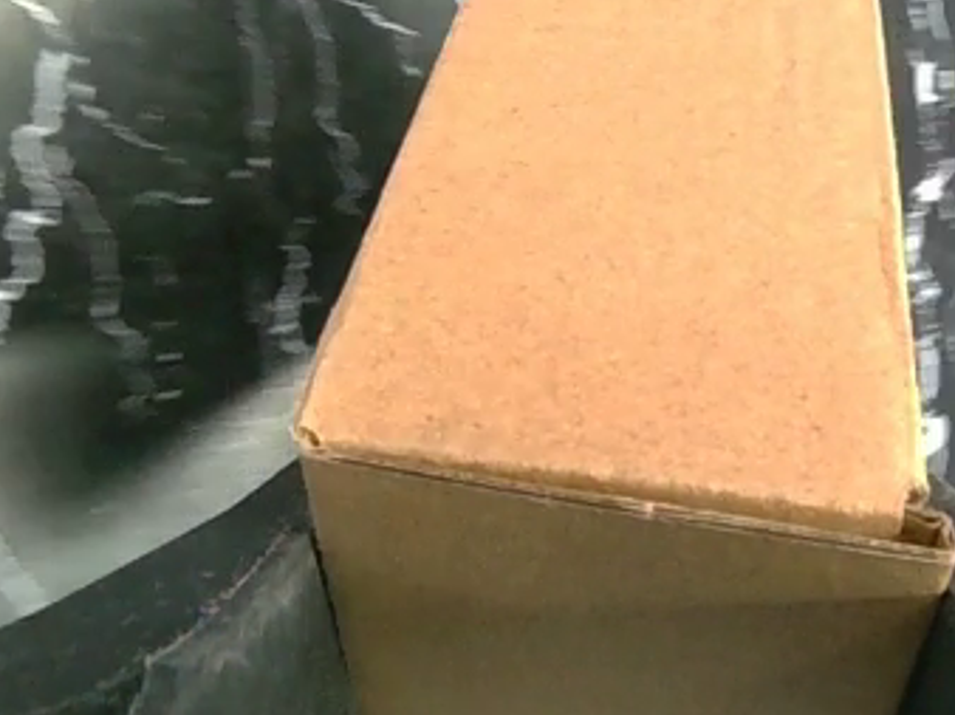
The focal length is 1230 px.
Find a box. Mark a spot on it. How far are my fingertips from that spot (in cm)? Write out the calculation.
Where the fingertips would meet: at (613, 443), depth ≈ 14.9 cm
Box: at (634, 541), depth ≈ 9.8 cm
Ahead = object depth - fingertip depth = 9.8 - 14.9 = -5.1 cm
Right of the fingertips ≈ 0.2 cm
Down from the fingertips ≈ 0.2 cm
Distance = sqrt(ahead^2 + right^2 + down^2) = sqrt((-5.1)^2 + 0.2^2 + 0.2^2) = 5.1 cm
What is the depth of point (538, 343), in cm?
10.4
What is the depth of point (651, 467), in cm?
9.6
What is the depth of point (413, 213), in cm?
11.5
